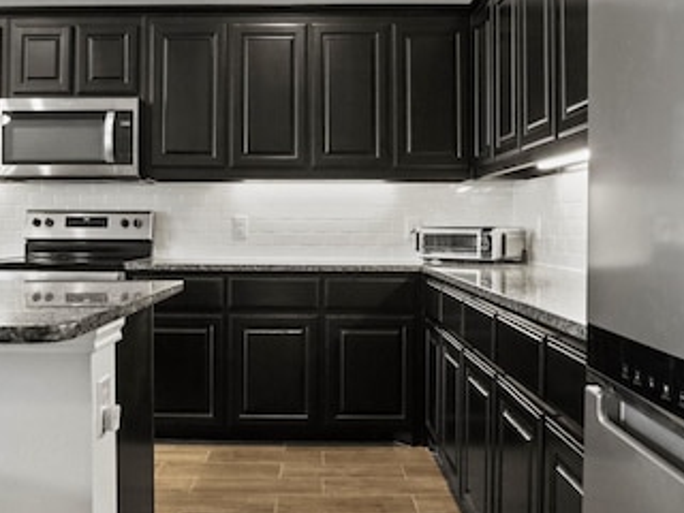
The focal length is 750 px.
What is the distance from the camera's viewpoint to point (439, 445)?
3530 mm

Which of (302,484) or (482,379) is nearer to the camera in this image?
(482,379)

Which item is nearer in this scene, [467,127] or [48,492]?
[48,492]

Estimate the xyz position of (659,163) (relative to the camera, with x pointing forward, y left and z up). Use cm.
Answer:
(105, -43, 13)

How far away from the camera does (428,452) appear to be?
390 cm

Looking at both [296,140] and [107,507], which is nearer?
[107,507]

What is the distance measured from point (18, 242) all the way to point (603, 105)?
4.04 metres

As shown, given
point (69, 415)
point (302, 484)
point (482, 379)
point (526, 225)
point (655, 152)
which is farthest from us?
point (526, 225)

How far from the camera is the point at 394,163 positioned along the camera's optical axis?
4.23 metres

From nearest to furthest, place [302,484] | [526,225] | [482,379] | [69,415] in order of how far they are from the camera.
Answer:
1. [69,415]
2. [482,379]
3. [302,484]
4. [526,225]

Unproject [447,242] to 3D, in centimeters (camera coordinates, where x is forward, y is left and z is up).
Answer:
(397, -55, 8)

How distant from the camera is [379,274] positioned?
156 inches

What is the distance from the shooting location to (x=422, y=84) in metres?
4.21

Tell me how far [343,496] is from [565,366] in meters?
1.77

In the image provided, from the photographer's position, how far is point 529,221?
4133 mm

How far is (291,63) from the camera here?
4.20 m

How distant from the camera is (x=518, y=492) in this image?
83.9 inches

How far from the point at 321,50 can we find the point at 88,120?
136 cm

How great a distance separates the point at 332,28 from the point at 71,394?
10.1 ft

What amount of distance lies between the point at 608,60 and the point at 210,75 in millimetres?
3246

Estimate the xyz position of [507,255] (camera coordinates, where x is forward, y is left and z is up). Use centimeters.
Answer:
(379, -82, 1)

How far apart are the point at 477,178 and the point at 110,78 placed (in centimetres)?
214

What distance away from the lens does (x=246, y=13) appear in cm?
418
